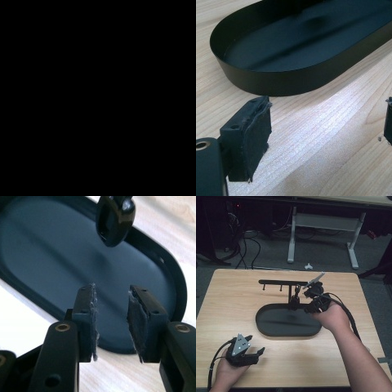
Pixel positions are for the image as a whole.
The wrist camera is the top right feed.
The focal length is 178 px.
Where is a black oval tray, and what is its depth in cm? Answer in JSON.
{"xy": [273, 83], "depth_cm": 15.3}
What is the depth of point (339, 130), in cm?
14.1
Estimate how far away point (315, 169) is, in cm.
12.2
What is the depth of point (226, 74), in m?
0.174
